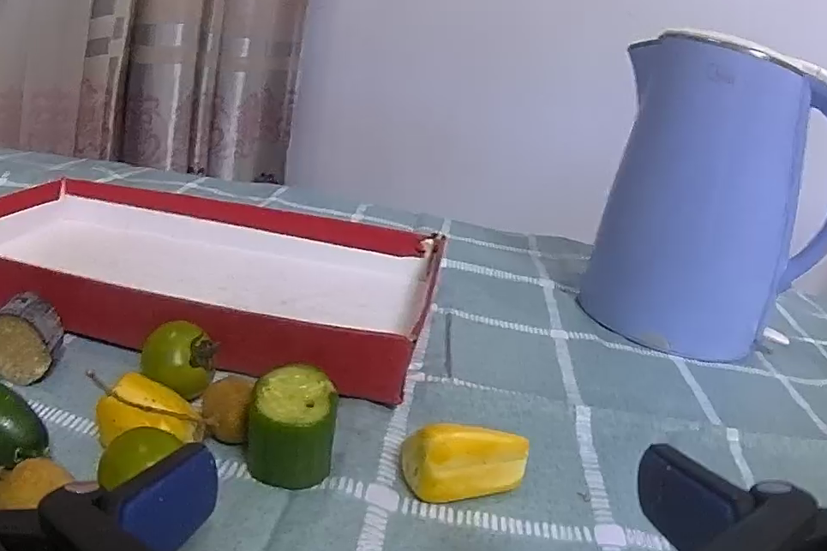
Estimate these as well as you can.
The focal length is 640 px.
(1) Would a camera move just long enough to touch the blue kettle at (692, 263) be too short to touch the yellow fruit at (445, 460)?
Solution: no
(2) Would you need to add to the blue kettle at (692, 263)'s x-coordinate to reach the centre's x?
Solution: no
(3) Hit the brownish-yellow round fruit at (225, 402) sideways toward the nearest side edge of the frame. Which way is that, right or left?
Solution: left
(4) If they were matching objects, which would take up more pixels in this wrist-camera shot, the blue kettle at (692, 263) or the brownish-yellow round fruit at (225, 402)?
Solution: the brownish-yellow round fruit
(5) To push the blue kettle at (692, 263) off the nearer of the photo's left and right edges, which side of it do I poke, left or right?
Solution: left
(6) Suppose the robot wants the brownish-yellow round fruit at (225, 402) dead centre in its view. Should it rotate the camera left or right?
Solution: left
